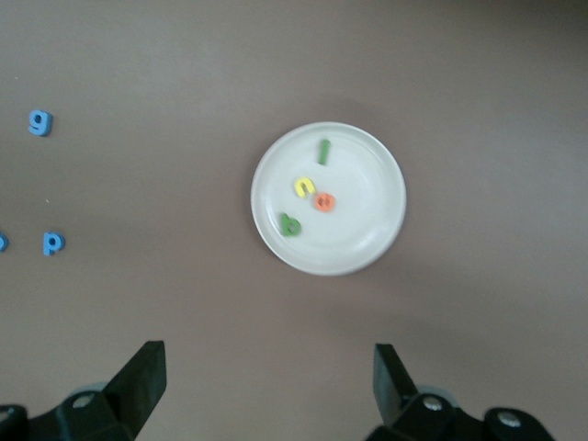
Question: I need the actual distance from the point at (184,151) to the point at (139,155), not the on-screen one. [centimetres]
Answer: ~6.3 cm

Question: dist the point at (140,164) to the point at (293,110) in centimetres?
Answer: ~22.3 cm

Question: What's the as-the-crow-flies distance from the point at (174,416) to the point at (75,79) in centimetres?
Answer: ~51.2 cm

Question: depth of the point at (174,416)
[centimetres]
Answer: ~55.1 cm

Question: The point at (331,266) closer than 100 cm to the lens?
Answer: Yep

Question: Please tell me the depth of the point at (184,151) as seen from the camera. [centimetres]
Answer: ~48.2 cm

